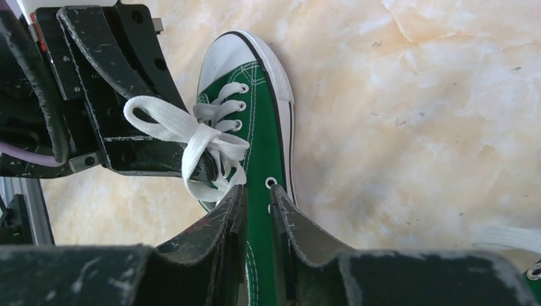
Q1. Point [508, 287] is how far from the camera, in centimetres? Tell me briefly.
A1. The estimated depth of point [508, 287] from the camera is 3.2 cm.

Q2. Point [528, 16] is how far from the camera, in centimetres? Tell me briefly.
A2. The estimated depth of point [528, 16] from the camera is 17.5 cm.

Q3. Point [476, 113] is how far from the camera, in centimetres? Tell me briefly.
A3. The estimated depth of point [476, 113] from the camera is 17.8 cm.

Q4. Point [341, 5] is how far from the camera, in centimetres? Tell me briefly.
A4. The estimated depth of point [341, 5] from the camera is 24.8 cm.

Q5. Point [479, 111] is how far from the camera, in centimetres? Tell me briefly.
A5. The estimated depth of point [479, 111] from the camera is 17.7 cm.

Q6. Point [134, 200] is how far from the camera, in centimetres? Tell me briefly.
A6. The estimated depth of point [134, 200] from the camera is 34.1 cm.

